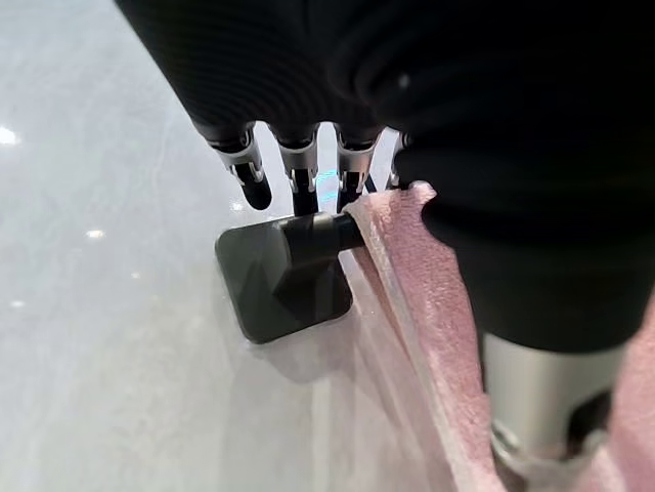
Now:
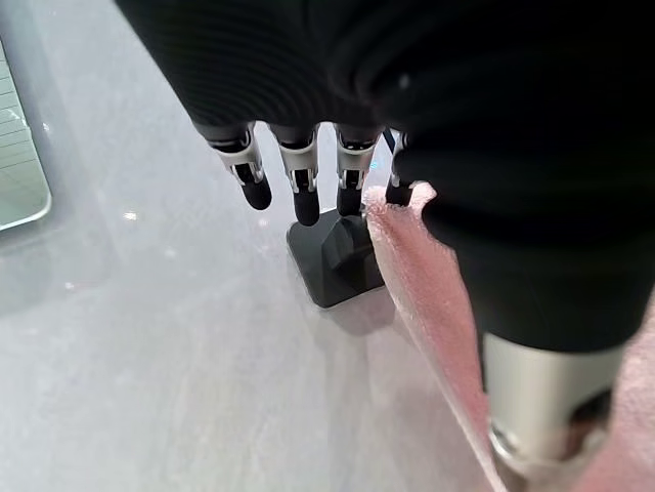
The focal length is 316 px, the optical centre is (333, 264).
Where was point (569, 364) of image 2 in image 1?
on the gripper
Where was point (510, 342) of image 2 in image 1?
on the gripper
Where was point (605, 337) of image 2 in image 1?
on the gripper
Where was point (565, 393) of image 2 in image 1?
on the gripper
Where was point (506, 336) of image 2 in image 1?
on the gripper
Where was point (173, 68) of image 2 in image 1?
on the gripper
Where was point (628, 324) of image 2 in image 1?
on the gripper
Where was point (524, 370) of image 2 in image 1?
on the gripper
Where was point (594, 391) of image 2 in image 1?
on the gripper
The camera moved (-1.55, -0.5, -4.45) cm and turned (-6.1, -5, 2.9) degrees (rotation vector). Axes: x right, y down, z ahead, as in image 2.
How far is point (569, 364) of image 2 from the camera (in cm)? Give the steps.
Same point in image 1: it moves with the camera, so can't triangulate
Estimated depth ≈ 6.4 cm
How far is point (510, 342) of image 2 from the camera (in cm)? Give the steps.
Same point in image 1: it moves with the camera, so can't triangulate
Estimated depth ≈ 6.8 cm
